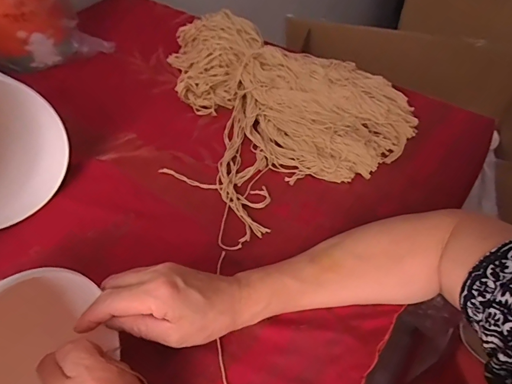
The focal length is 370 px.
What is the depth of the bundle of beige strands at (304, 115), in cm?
51.4
